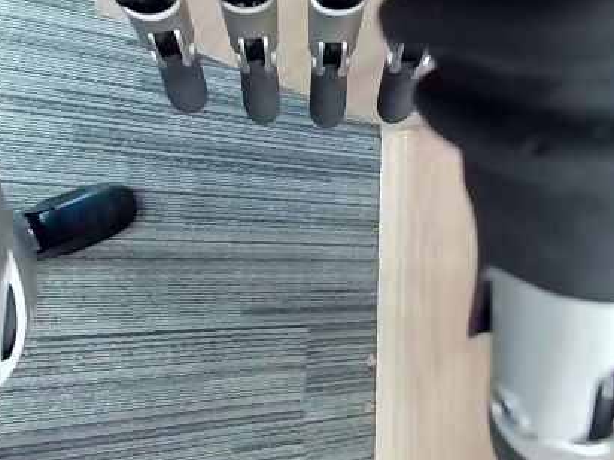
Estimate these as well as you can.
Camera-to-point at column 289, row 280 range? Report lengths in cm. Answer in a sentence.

The distance between the camera and the point at column 289, row 280 comes out to 64.8 centimeters.

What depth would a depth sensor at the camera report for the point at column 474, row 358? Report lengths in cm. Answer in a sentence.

The camera sees the point at column 474, row 358 at a depth of 68.9 centimeters.

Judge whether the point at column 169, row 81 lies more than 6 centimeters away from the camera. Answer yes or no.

yes

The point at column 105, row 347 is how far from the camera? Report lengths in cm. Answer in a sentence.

Relative to the camera, the point at column 105, row 347 sits at a depth of 55.7 centimeters.

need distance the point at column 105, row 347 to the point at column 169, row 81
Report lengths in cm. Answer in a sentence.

The direct distance between the point at column 105, row 347 and the point at column 169, row 81 works out to 49.5 centimeters.

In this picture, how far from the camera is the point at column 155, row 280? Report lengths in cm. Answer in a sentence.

Judging by eye, the point at column 155, row 280 is 57.8 centimeters from the camera.

